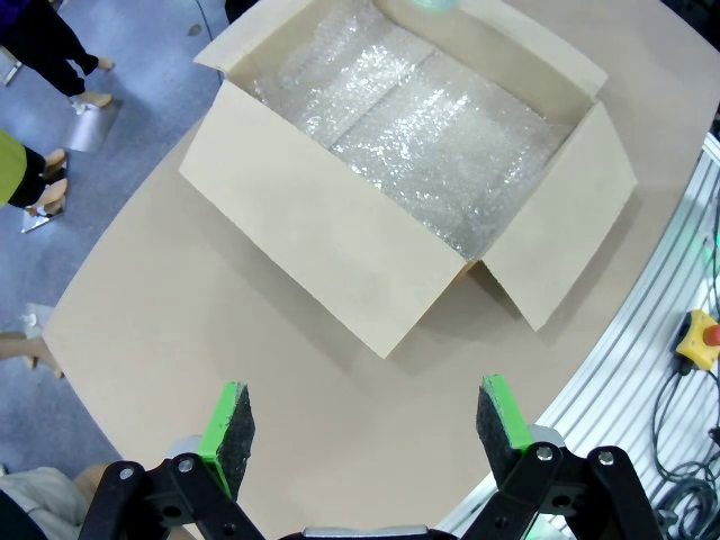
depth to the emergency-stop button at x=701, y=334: 50.2 cm
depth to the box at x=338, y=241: 40.5 cm
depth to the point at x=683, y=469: 51.2 cm
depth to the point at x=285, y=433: 45.3 cm
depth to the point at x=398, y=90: 50.2 cm
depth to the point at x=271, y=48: 45.8 cm
